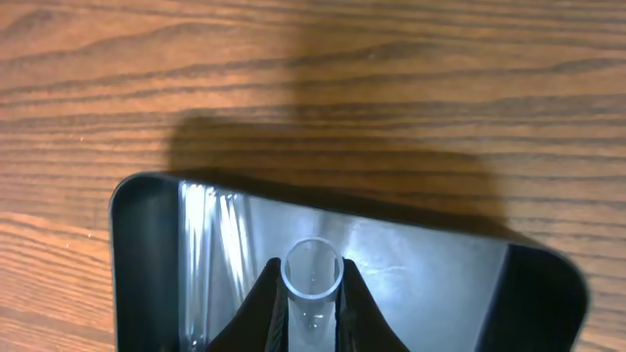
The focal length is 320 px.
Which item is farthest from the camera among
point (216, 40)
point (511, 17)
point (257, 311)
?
point (216, 40)

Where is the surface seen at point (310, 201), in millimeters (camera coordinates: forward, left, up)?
(166, 0, -12)

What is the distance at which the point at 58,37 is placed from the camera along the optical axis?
171 millimetres

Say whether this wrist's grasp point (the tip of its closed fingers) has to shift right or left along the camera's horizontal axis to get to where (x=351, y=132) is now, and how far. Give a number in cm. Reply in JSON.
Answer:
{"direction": "right", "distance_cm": 1.9}

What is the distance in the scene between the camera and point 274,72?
0.16 metres

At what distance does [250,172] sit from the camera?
0.17 m

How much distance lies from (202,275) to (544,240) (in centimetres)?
17.6

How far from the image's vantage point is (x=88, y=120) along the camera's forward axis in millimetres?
180

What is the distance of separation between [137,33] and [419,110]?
14.6cm

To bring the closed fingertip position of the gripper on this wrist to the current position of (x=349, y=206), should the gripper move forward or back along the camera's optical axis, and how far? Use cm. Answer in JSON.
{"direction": "forward", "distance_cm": 6.4}

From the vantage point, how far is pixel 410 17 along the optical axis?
0.461ft

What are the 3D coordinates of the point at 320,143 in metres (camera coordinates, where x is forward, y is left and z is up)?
(0.159, -0.004, 0.018)

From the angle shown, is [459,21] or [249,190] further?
[249,190]

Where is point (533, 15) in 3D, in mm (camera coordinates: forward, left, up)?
(133, -93, 69)

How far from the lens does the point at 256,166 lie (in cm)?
16.8

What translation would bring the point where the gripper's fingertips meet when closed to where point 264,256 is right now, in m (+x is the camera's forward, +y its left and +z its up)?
(0.072, 0.025, -0.011)

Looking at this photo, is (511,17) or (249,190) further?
(249,190)

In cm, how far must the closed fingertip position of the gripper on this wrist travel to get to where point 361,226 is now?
6.7

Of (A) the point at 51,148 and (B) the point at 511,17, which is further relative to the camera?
(A) the point at 51,148

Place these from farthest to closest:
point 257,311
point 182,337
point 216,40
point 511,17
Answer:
point 182,337 → point 216,40 → point 511,17 → point 257,311

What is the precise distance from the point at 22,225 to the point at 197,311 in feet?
0.43

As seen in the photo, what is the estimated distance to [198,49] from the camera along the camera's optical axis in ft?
0.53

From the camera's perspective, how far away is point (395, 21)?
0.14 meters

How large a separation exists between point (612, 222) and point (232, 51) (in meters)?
0.20

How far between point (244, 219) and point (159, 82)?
8.4 centimetres

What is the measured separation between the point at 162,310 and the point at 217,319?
31mm

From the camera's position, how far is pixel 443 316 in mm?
165
